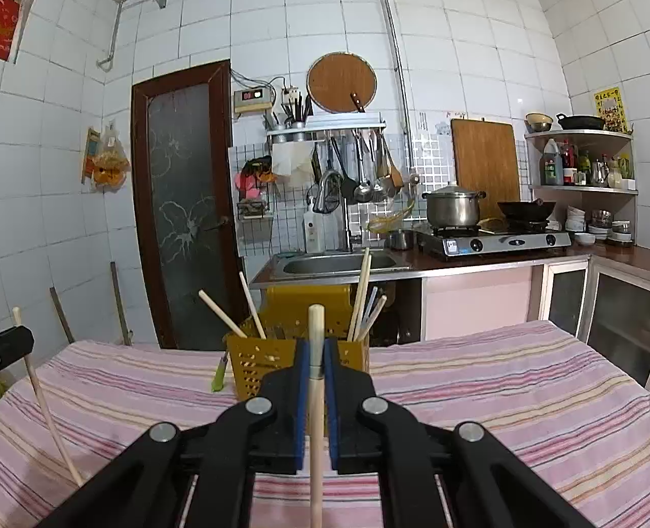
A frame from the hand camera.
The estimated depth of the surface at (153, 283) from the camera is 170 centimeters.
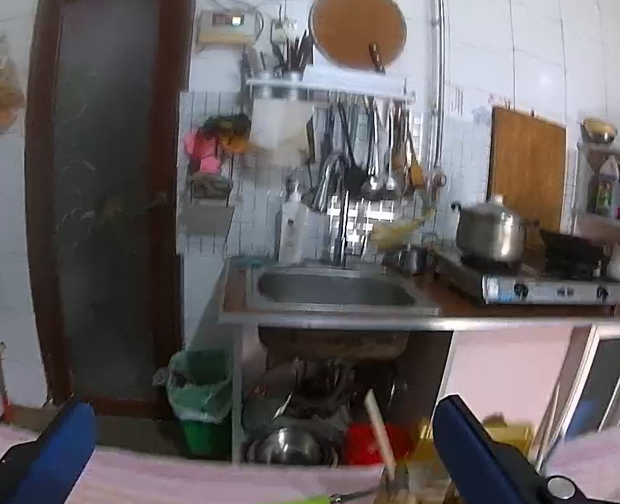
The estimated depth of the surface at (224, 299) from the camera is 103 centimeters.
